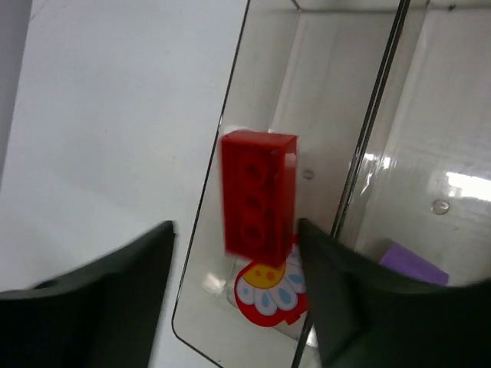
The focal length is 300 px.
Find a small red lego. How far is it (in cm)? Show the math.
Location: (258, 159)
Edge pixels: (254, 261), (259, 132)
Size in pixels = sqrt((259 - 254)**2 + (261 - 132)**2) = 129 px
True size ~ 6.2 cm
Distance from the camera = focal length * true size / size in pixels = 300 * 6.2 / 129 = 14.4 cm
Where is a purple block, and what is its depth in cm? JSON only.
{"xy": [400, 258], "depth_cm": 15.9}
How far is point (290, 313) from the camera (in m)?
0.175
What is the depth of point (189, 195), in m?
0.256
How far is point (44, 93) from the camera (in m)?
0.374
